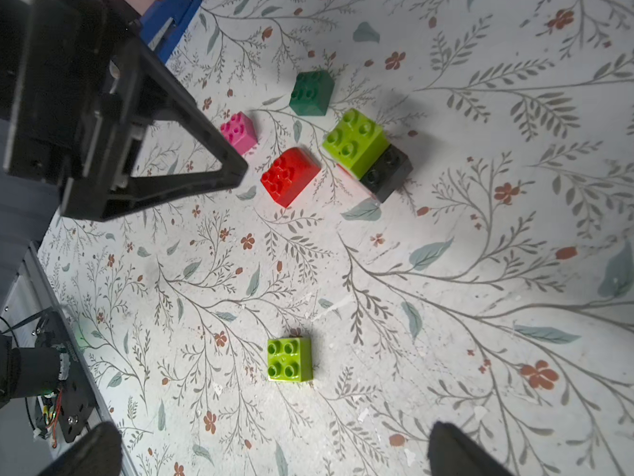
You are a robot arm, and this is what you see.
Query: If the camera image were flipped horizontally, on which side of the pink brick at <236, 130> would the lime green brick at <357, 144> appear, left or right?
Result: left
Query: Is the sign of range_to(the pink brick at <236, 130>) minus range_to(the lime green brick at <357, 144>) positive or negative?
Result: positive
Query: A guess about which side of the pink brick at <236, 130> the lime green brick at <357, 144> is on turned out correct. Which side was guessed, left or right?
Result: right
